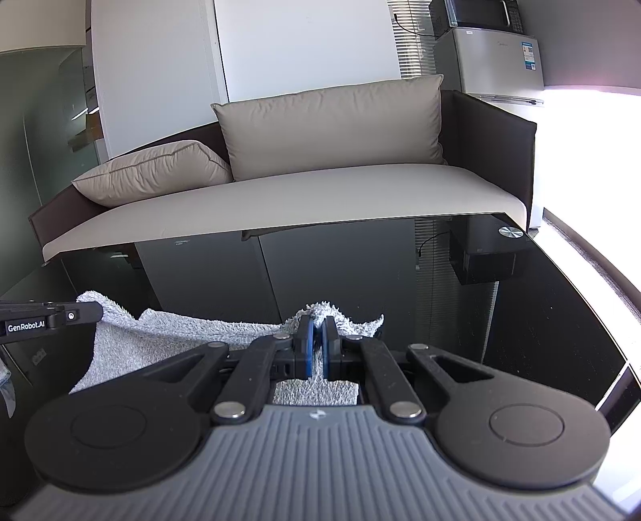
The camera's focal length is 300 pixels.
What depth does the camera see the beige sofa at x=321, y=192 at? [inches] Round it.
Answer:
I'd say 32 inches.
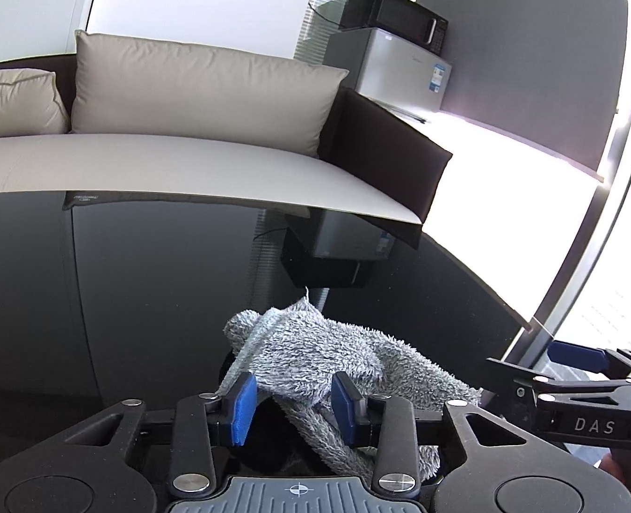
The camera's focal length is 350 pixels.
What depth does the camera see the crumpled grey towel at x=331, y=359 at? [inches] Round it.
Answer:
I'd say 7 inches.
